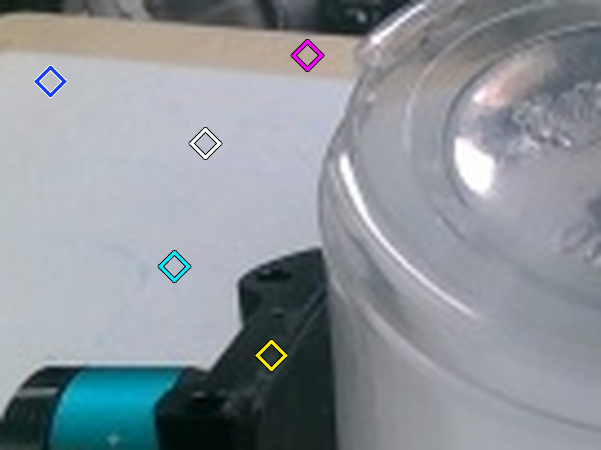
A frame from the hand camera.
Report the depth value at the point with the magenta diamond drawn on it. 0.660 meters
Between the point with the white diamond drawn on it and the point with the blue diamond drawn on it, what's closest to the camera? the point with the white diamond drawn on it
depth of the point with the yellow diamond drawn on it 0.085 meters
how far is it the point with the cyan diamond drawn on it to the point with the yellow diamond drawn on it 0.346 meters
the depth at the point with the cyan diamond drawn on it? 0.428 meters
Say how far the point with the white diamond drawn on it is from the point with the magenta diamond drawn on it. 0.158 meters
